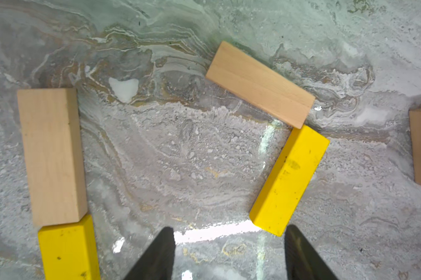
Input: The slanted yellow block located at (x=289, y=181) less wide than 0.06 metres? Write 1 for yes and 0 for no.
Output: 1
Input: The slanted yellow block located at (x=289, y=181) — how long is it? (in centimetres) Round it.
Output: 9 centimetres
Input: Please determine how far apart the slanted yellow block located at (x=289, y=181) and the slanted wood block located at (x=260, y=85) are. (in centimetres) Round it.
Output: 8 centimetres
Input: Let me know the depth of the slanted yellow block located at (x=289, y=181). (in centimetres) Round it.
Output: 18 centimetres
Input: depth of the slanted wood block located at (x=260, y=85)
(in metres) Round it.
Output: 0.17 metres
